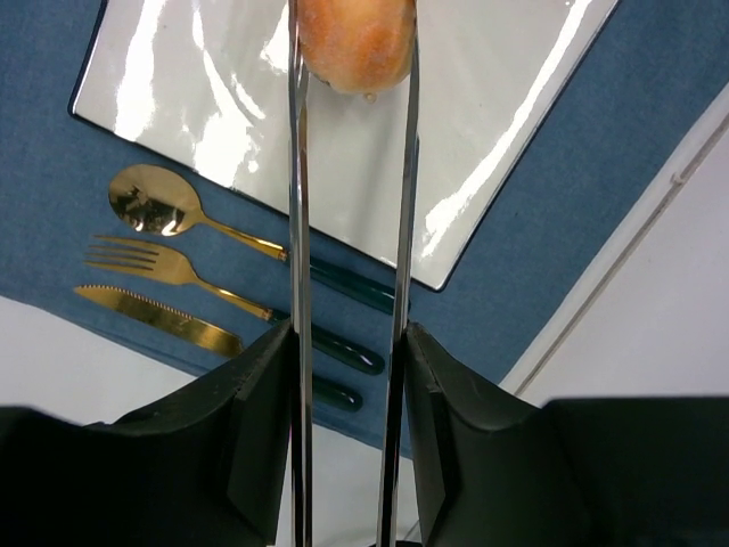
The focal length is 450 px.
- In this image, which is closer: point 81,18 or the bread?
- the bread
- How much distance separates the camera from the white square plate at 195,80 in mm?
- 221 millimetres
